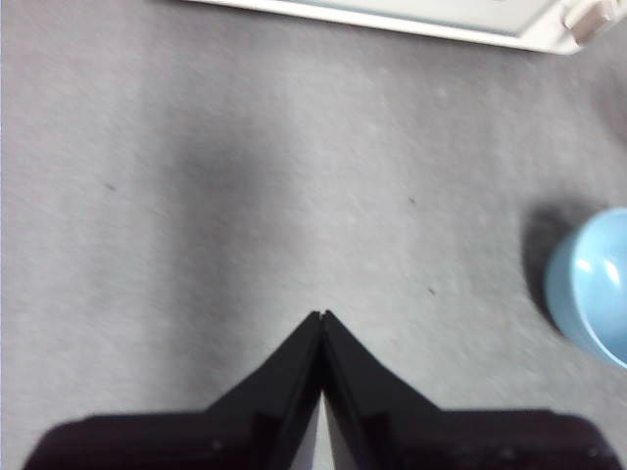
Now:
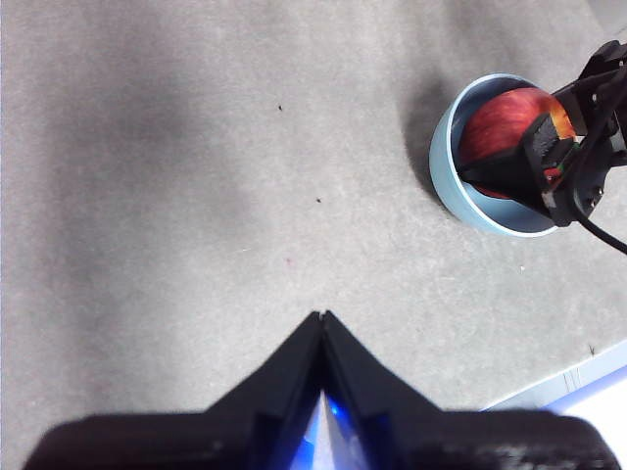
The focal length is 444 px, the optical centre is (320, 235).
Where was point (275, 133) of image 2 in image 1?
[404, 223]
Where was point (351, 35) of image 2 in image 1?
[486, 148]
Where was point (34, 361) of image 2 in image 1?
[166, 384]
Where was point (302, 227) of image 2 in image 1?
[413, 313]
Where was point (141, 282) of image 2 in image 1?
[266, 333]
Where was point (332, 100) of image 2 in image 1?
[460, 202]
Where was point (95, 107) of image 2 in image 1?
[262, 174]
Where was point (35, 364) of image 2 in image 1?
[166, 387]
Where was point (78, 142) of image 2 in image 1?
[243, 201]
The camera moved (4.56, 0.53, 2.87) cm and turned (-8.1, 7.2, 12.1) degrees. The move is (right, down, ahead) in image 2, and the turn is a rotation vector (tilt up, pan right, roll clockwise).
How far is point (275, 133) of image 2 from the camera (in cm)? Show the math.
Match in image 1: (404, 223)
Lens distortion: small
With the camera's turn undone = (404, 223) rotated by (8.1, -7.2, -12.1) degrees = (337, 149)
Shift in x = 337 - 275 = 62 px
Pixels from centre = 337 - 320 = 17 px
Depth = (focal length * move right - pixels from centre * move ahead) / shift = (444 * 4.56 - 17 * 2.87) / 62 = (2024.64 - 48.79) / 62 = 1975.85 / 62 = 31.9 cm
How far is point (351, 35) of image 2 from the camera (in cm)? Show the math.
Match in image 1: (486, 148)
Lens distortion: small
With the camera's turn undone = (486, 148) rotated by (8.1, -7.2, -12.1) degrees = (403, 57)
Shift in x = 403 - 351 = 52 px
Pixels from centre = 403 - 320 = 83 px
Depth = (focal length * move right - pixels from centre * move ahead) / shift = (444 * 4.56 - 83 * 2.87) / 52 = (2024.64 - 238.21) / 52 = 1786.43 / 52 = 34.4 cm
